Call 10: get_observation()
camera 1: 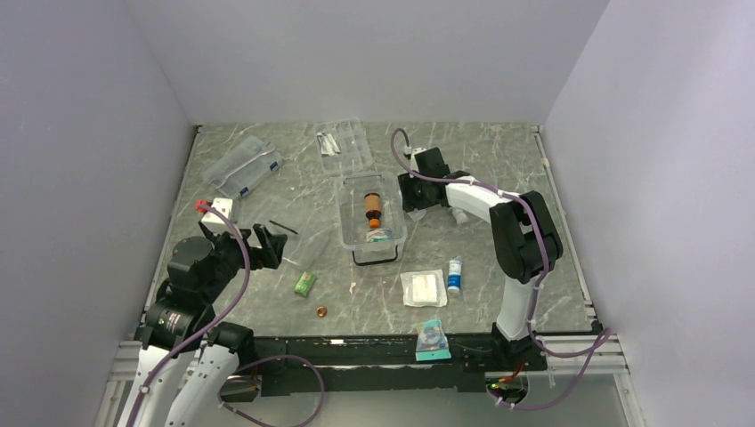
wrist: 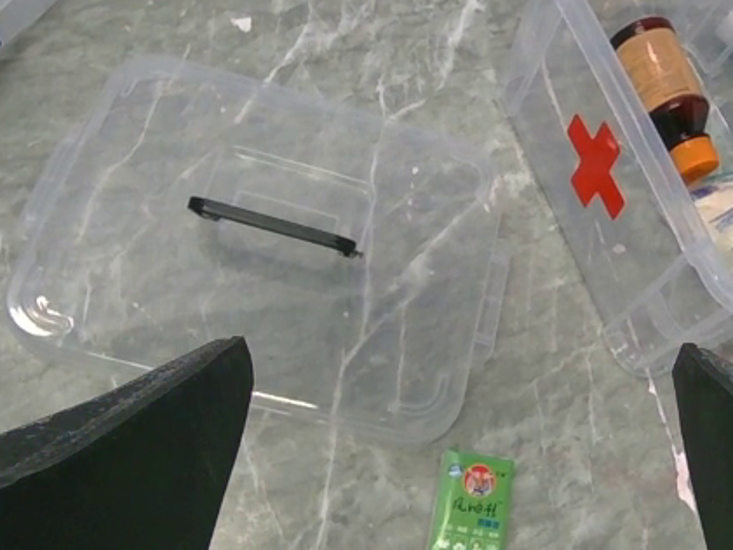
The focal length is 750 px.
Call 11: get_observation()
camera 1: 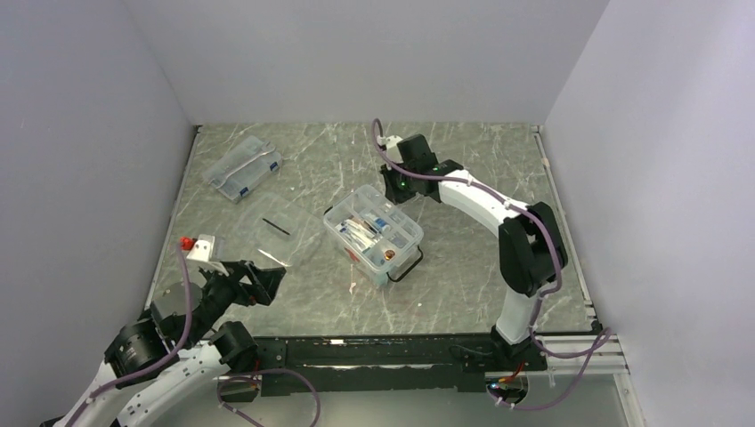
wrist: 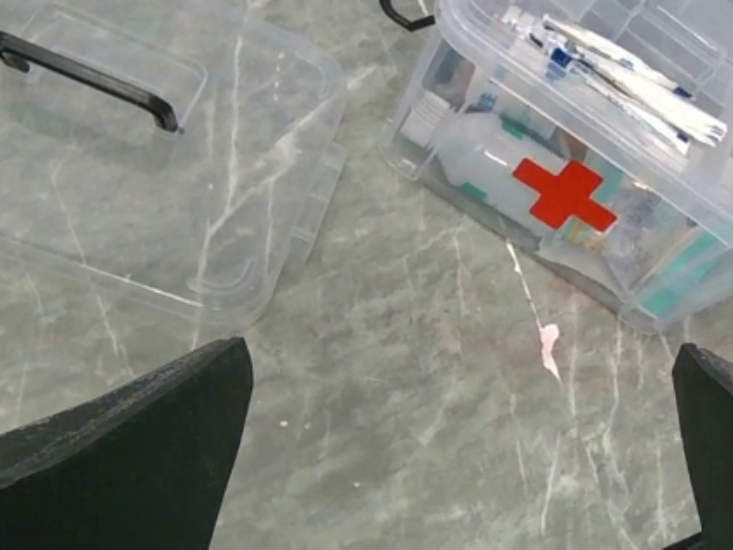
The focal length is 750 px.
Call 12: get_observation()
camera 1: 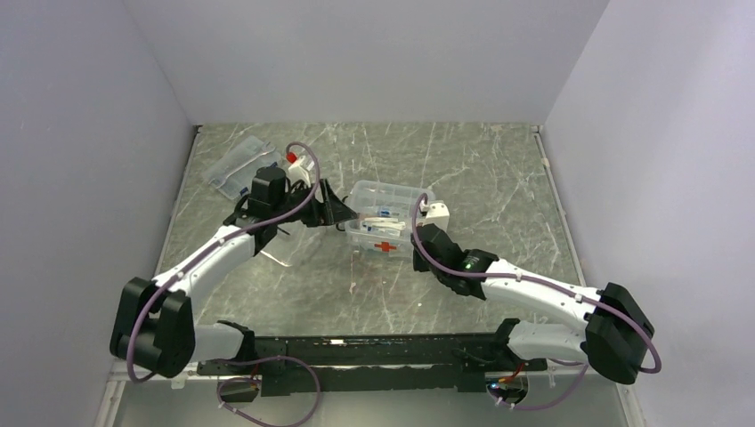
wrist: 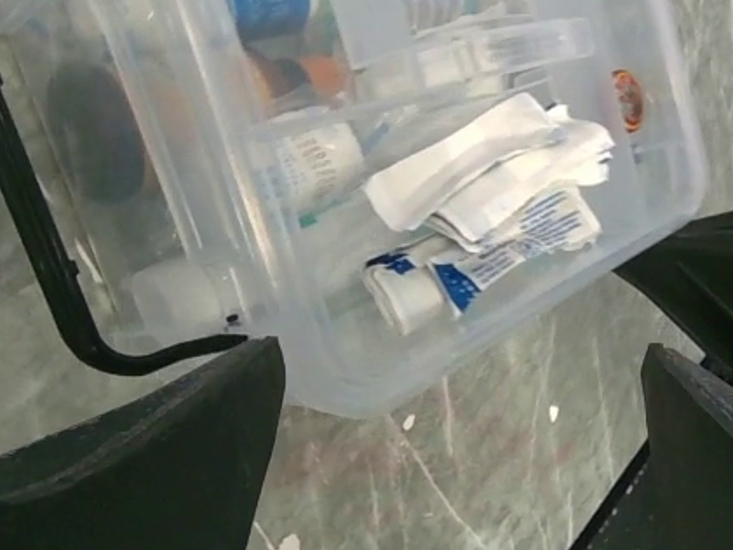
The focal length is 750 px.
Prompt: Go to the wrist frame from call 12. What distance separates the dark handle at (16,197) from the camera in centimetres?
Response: Looks like 19.1 cm.

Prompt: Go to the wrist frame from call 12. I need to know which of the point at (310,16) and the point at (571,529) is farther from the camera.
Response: The point at (571,529), it's more distant.

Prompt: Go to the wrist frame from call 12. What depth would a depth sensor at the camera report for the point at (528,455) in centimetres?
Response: Around 40.6 cm.

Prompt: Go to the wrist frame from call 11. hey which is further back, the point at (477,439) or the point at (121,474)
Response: Looks like the point at (477,439).

